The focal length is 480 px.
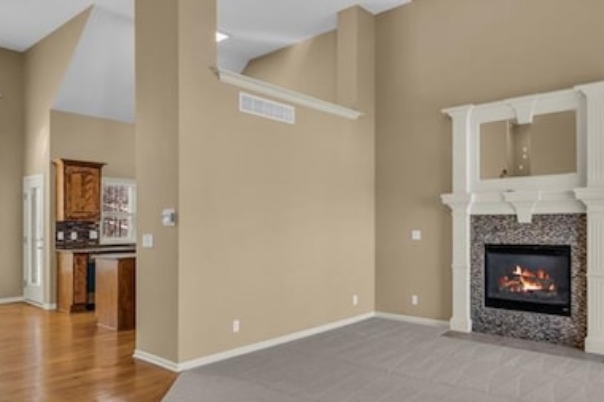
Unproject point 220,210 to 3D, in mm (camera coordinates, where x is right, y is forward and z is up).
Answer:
(-794, 4748, -105)

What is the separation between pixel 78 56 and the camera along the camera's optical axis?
7243 mm

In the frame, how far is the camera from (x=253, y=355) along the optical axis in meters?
4.81

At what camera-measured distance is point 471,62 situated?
5.99 meters

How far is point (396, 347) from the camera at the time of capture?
16.5ft

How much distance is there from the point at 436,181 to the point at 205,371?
145 inches

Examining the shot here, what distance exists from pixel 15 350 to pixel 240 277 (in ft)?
8.15

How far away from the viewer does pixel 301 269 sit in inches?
221

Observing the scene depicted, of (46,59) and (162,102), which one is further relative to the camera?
(46,59)

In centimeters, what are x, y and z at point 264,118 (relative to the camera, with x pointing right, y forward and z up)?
(-39, 528, 87)

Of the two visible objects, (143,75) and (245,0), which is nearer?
(143,75)

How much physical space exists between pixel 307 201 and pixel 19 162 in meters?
5.60

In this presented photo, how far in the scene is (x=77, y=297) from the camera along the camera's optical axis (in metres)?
7.23

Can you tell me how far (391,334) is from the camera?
5.60 m

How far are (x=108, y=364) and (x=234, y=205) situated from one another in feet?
6.29

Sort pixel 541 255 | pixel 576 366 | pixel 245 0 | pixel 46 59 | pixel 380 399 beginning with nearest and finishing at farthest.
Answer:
1. pixel 380 399
2. pixel 576 366
3. pixel 541 255
4. pixel 245 0
5. pixel 46 59

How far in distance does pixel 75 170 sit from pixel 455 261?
19.5 feet

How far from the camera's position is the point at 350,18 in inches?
268

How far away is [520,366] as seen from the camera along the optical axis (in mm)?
4329

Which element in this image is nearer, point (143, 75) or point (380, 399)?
point (380, 399)

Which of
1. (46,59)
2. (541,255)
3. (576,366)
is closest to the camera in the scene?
(576,366)

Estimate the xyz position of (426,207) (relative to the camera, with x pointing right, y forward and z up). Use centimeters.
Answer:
(164, 627, -10)

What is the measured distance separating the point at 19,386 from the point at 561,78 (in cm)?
600
